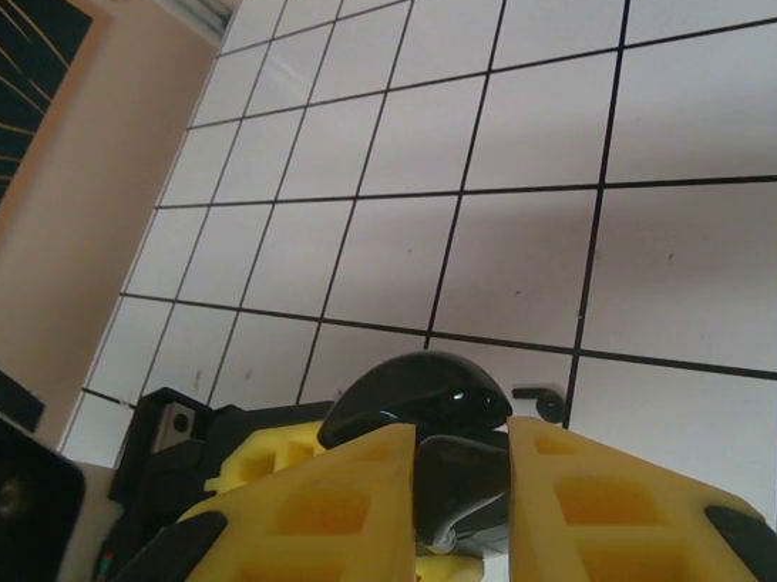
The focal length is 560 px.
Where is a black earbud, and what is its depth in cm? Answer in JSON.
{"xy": [551, 404], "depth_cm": 29.8}
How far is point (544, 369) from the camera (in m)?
0.31
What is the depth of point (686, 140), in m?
0.32
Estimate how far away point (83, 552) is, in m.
0.14
